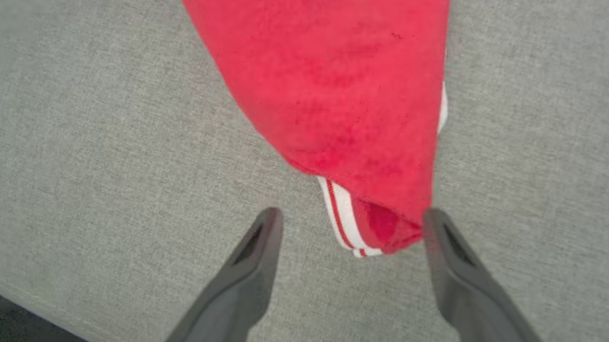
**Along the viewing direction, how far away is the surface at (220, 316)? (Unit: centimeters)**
roughly 7.4 centimeters

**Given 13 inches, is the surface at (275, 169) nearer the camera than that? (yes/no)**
yes

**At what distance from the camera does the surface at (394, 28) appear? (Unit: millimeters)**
roughly 171 millimeters

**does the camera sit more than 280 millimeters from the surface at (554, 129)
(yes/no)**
no

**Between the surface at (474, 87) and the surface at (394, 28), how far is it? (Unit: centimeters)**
roughly 5.1 centimeters

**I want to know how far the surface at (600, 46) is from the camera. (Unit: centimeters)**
roughly 17.0 centimeters

